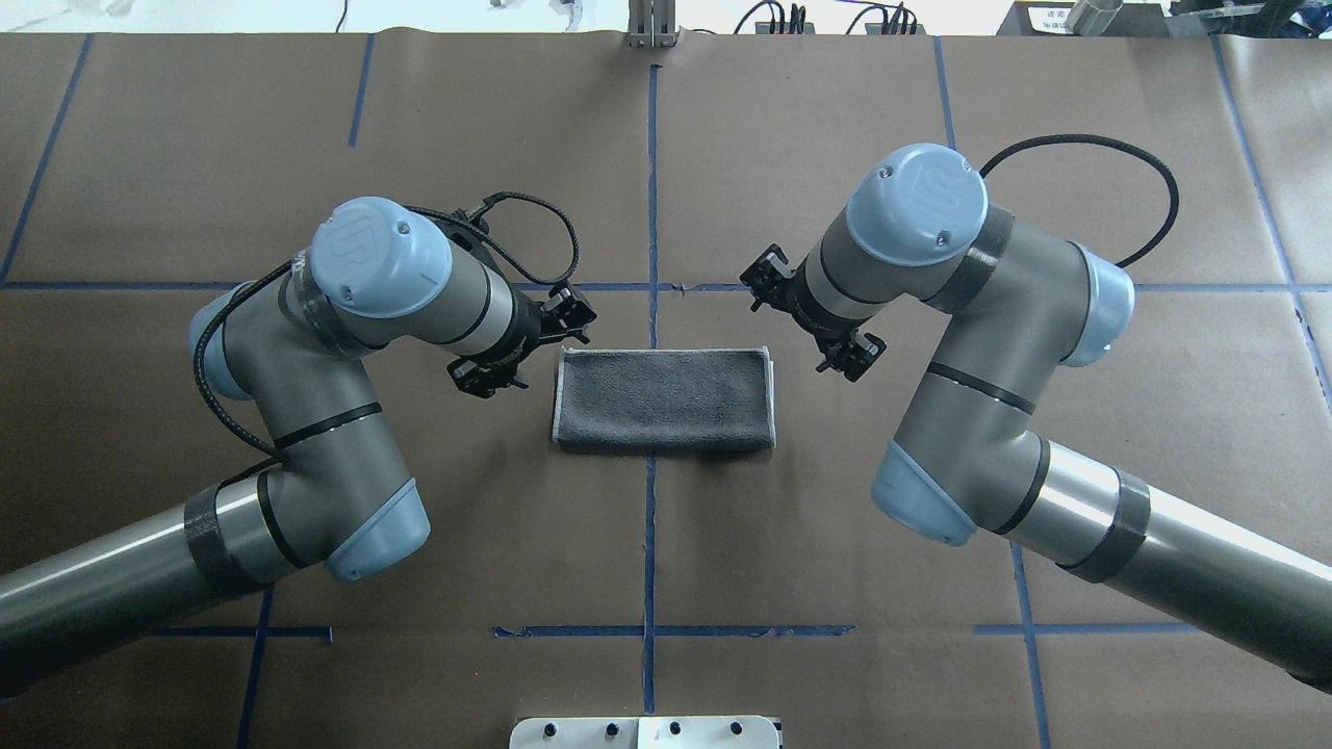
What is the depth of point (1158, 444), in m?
0.826
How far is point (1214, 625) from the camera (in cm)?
47.1
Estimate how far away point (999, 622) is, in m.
0.761
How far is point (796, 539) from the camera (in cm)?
78.9
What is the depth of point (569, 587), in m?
0.768
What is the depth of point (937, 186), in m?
0.447
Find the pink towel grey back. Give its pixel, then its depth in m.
(629, 399), 0.835 m
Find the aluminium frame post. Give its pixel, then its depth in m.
(651, 23), 0.992 m
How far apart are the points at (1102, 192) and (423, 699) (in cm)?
101.1
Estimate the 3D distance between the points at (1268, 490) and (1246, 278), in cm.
26.9
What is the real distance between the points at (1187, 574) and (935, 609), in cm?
33.1
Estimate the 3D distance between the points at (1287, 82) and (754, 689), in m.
1.109
